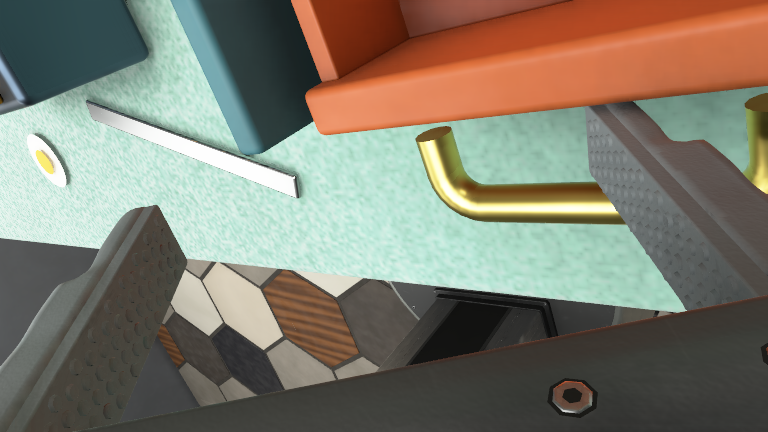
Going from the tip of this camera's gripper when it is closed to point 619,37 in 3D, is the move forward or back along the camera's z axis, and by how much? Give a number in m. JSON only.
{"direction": "back", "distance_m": 0.030}

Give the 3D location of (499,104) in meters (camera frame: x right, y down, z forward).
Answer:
(0.029, -0.028, 0.146)

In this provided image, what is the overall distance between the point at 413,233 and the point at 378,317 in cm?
145.8

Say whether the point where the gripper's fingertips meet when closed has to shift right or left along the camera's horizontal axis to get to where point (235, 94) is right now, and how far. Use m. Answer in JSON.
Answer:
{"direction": "left", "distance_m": 0.043}

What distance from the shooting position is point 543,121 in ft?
0.723

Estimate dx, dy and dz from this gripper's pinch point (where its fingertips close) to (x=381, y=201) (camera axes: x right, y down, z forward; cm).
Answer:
(0.2, 0.0, 14.3)

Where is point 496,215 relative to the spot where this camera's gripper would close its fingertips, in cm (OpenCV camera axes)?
(3.7, 0.7, 2.5)

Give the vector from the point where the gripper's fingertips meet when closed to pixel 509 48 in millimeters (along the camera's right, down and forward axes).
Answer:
(34, -34, -10)

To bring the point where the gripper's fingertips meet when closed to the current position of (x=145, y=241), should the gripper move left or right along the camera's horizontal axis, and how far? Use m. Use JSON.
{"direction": "left", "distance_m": 0.055}

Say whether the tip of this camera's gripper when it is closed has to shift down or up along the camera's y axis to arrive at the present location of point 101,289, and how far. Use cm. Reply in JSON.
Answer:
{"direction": "down", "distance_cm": 2.3}

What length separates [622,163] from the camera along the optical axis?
0.397 feet

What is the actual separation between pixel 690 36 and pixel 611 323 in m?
0.877

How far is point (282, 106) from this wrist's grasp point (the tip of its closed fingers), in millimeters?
59

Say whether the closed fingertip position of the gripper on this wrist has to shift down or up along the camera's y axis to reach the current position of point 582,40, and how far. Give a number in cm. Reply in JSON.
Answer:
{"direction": "up", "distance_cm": 3.1}

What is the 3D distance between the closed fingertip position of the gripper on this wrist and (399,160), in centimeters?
12.3

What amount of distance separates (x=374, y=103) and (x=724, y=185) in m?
0.097

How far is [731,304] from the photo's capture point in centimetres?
6.3

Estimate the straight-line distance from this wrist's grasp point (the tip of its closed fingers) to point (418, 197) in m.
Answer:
0.128

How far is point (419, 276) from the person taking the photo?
309mm

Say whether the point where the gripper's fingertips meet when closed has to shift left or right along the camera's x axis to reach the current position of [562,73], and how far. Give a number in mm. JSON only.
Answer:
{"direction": "right", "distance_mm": 44}
